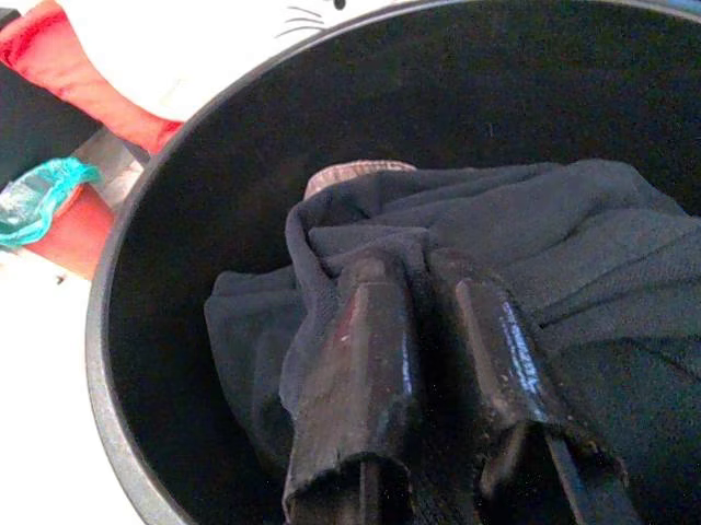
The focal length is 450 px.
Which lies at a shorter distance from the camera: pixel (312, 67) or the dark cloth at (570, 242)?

The dark cloth at (570, 242).

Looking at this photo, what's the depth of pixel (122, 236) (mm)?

~214 mm.

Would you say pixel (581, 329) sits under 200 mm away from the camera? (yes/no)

Yes.

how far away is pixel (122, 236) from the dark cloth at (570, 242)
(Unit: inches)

~7.6 in.

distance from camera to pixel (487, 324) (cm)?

~6.4 cm.

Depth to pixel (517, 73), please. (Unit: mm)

~261 mm.

